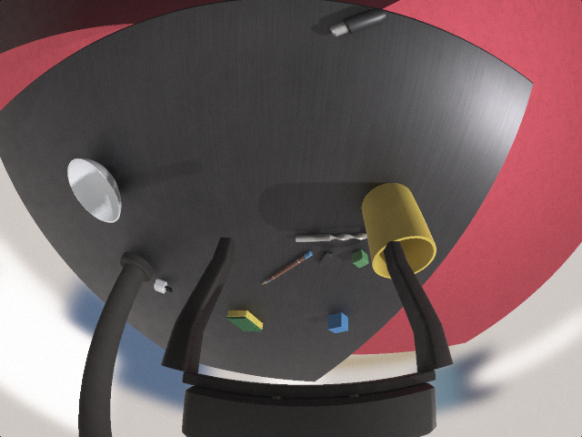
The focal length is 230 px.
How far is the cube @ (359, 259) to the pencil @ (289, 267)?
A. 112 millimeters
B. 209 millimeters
A.
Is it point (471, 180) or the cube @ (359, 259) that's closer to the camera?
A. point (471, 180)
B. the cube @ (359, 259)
A.
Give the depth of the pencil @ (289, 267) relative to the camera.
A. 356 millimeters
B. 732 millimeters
A.
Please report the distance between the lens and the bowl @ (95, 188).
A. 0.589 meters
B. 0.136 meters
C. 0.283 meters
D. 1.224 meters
C.
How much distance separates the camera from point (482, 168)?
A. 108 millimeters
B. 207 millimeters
B.
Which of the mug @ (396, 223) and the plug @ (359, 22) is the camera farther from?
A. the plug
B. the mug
B.
